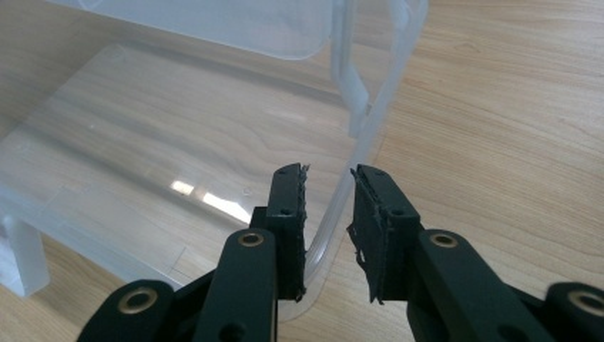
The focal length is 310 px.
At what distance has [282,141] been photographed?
24.0 cm

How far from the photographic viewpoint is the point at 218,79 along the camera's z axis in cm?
28.3

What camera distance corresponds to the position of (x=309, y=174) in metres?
0.224

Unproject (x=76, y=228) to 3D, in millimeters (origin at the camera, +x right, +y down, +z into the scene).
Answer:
(-162, 42, 222)

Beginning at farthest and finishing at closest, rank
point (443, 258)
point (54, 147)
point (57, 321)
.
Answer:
1. point (54, 147)
2. point (57, 321)
3. point (443, 258)

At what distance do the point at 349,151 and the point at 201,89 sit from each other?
0.483 feet

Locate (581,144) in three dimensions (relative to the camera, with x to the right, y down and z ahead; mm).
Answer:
(196, -18, 215)

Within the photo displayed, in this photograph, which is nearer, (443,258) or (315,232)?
(443,258)

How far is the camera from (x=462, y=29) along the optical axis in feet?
0.937

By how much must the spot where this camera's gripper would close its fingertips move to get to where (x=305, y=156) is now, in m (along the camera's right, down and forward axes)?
(-0.006, -0.018, 0.120)

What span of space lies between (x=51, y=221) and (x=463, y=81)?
0.337 m

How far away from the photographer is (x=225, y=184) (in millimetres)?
226

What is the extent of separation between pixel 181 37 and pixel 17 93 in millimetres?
167

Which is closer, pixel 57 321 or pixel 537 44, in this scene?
pixel 57 321

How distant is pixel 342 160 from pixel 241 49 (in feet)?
0.524

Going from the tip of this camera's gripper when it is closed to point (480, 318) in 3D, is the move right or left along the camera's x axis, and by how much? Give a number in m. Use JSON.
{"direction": "right", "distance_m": 0.020}

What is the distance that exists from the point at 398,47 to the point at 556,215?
18.2cm

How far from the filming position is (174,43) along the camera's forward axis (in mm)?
317

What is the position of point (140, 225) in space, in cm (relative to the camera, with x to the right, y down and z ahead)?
(-11.3, 3.9, 21.7)

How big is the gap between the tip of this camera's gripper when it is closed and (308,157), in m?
0.120

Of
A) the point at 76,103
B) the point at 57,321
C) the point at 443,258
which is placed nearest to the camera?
the point at 443,258

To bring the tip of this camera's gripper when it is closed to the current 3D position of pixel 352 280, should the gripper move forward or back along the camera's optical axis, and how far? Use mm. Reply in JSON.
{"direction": "forward", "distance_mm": 74}

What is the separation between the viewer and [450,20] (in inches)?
11.54

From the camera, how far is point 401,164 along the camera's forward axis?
0.727 feet

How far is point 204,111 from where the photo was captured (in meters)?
0.264

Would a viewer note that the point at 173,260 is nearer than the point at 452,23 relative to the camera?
Yes

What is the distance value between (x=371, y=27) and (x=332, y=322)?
26.1 cm
